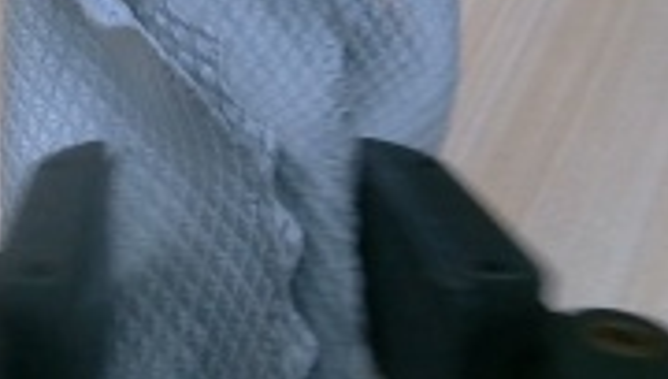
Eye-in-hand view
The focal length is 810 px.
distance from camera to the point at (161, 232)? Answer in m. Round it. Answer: Approximately 0.10 m.
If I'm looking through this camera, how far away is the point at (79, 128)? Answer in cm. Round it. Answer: Approximately 10 cm.
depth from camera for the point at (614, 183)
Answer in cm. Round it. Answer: Approximately 16 cm.
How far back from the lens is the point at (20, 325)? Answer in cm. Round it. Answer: Approximately 7 cm.
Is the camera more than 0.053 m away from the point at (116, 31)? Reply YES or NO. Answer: YES.
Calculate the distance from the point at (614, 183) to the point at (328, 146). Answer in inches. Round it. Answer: Approximately 3 in.
